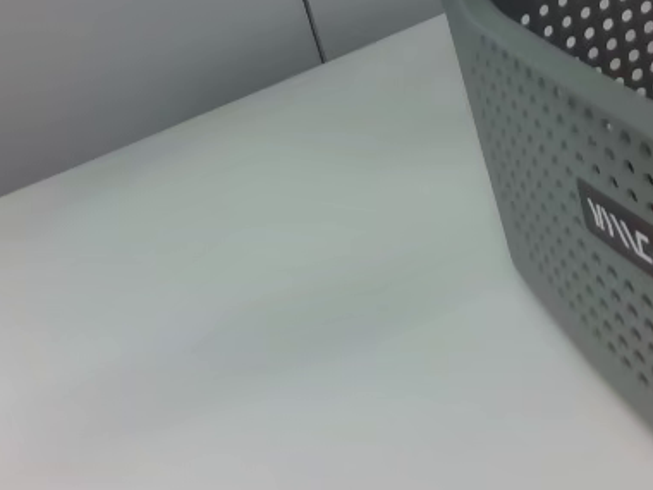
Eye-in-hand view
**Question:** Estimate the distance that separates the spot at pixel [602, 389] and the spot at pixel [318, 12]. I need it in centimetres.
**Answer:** 47.2

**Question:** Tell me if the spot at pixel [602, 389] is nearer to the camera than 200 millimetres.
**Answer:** No.

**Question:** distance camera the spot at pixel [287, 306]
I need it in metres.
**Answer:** 0.532

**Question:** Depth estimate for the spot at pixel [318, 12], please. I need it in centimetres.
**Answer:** 81.2

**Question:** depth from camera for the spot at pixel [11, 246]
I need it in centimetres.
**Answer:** 68.1

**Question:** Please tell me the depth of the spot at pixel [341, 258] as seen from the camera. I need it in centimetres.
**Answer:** 55.3

